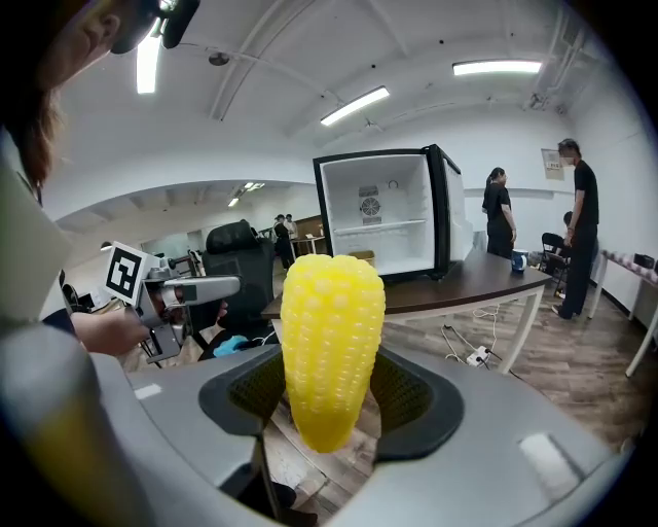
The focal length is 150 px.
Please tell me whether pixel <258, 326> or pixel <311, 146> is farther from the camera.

Pixel <311, 146>.

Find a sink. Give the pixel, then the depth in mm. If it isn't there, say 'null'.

null

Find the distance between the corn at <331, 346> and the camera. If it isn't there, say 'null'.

78 millimeters.

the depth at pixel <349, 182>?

680 millimeters.

